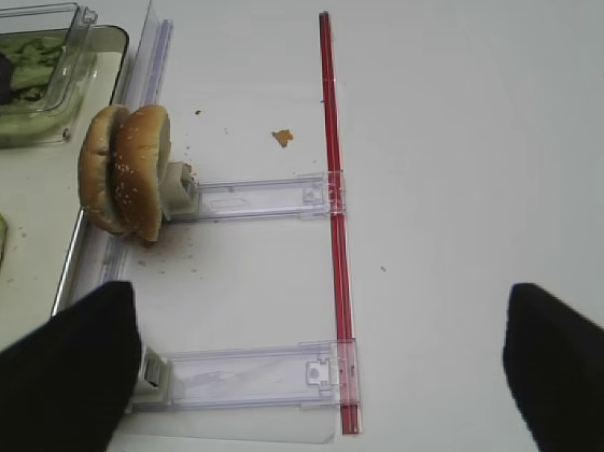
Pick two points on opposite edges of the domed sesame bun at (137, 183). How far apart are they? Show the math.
True size: about 8.3 cm
Edges: (132, 231), (147, 106)
Size in the image = sqrt((147 - 132)^2 + (231 - 106)^2) = 126 px
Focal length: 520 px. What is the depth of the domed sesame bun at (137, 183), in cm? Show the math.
Distance from the camera = focal length * true size / size in the image = 520 * 8.3 / 126 = 34.3 cm
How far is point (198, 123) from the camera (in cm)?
46.1
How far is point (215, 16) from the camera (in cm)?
55.0
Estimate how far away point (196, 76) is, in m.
0.50
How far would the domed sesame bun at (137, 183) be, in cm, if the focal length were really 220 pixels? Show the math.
Distance from the camera = focal length * true size / size in the image = 220 * 8.3 / 126 = 14.5 cm
